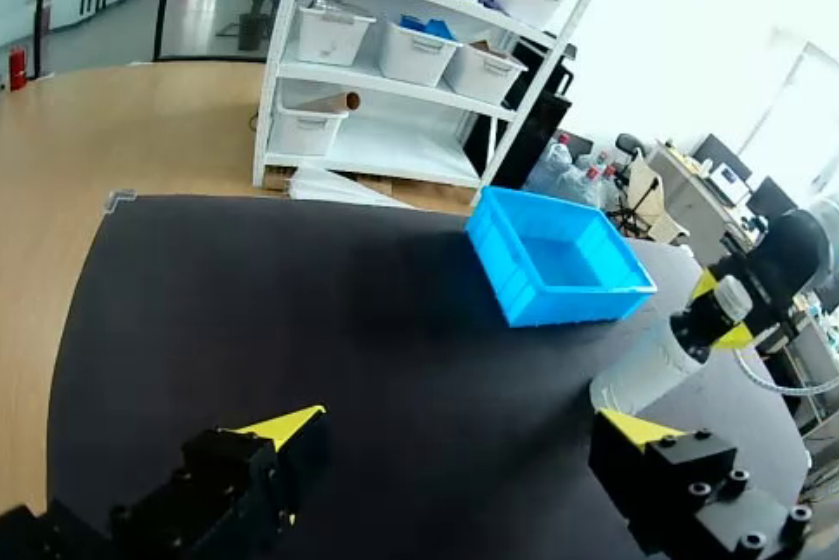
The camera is 28.1 centimetres above the work surface.
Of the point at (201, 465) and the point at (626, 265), the point at (626, 265) is lower.
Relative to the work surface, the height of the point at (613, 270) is 3.9 centimetres.
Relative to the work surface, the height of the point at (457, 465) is 0.0 centimetres.
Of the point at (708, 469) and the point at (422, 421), the point at (708, 469) is higher.
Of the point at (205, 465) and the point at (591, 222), the point at (205, 465) is higher.
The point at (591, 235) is 4.2 centimetres above the work surface.
